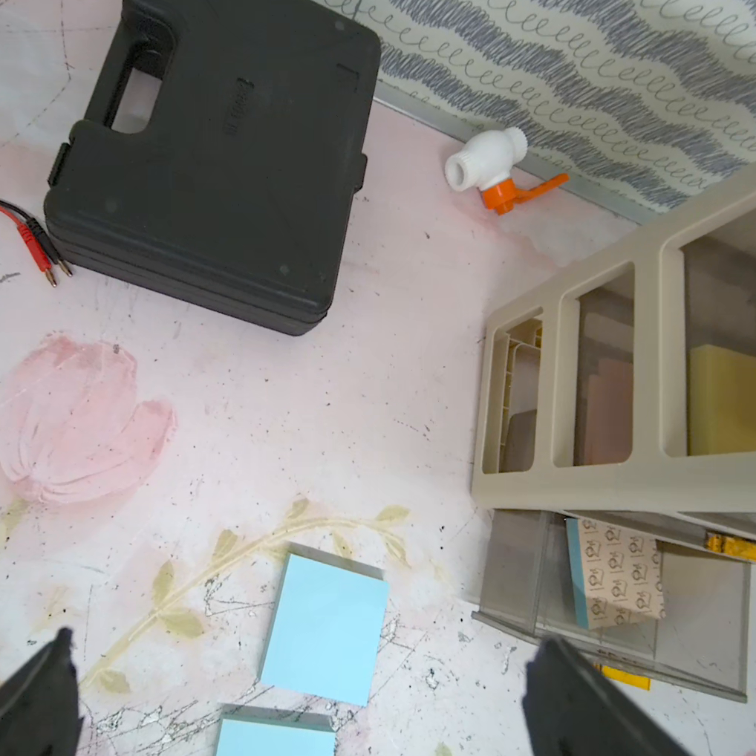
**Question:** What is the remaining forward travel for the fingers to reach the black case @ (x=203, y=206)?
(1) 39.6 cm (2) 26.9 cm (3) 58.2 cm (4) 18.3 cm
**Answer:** 2

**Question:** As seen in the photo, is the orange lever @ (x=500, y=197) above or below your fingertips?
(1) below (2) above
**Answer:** 2

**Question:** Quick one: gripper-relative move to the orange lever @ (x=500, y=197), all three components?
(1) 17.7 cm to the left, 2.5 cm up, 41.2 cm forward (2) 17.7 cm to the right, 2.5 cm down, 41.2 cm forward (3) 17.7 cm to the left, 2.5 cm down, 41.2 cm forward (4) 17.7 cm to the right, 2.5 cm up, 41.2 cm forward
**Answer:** 4

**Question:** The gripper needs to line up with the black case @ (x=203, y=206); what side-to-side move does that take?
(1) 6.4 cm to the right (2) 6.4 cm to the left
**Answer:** 2

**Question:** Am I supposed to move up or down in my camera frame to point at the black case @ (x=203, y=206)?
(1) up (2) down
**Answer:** 1

